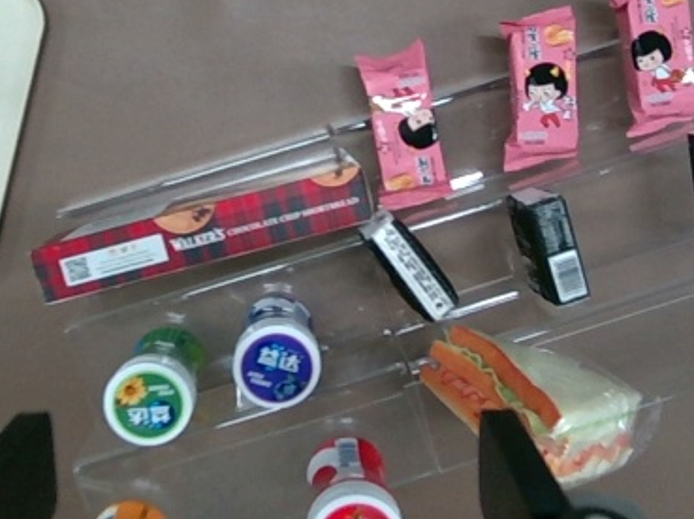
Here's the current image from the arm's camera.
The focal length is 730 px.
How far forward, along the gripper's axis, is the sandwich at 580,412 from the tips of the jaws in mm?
213 millimeters.
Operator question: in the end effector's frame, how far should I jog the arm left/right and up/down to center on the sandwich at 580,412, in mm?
Right by 146 millimeters, then down by 103 millimeters.
